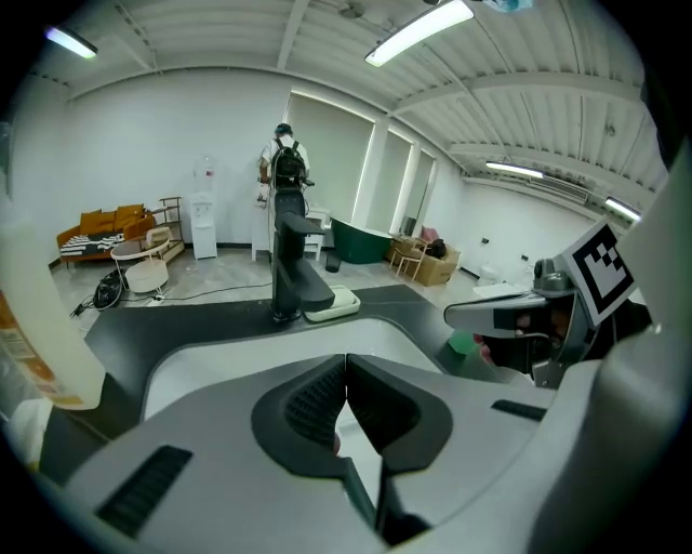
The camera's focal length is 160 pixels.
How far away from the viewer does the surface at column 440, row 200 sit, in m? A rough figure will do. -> 4.24 m
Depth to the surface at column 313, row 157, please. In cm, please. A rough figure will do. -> 252 cm
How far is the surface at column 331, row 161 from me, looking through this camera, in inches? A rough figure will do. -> 106 in
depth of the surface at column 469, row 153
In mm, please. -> 2796 mm
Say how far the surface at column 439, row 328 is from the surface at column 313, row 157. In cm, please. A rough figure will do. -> 318 cm
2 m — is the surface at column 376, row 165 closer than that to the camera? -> No
